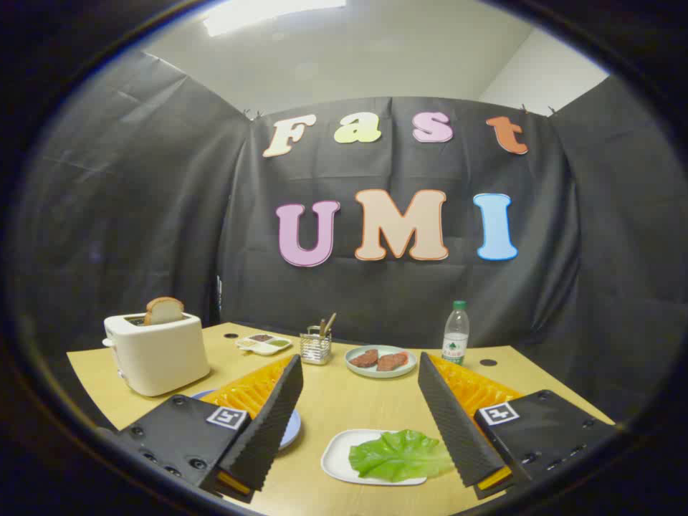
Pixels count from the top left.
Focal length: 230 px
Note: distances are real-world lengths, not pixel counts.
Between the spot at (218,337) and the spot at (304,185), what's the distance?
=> 863 millimetres
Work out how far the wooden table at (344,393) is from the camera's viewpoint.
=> 451 millimetres
